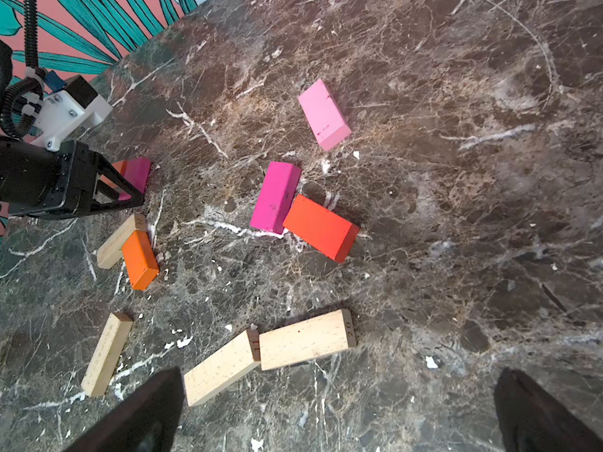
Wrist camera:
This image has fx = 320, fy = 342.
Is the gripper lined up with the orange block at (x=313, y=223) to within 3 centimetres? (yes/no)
no
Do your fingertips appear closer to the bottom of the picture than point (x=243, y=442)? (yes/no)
No.
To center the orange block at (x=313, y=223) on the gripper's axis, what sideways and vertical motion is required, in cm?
The gripper should go 2.0 centimetres to the left and 4.2 centimetres down.
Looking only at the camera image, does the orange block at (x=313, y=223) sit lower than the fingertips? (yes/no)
No.
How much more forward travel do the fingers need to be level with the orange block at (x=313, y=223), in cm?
Close to 16.2 centimetres.
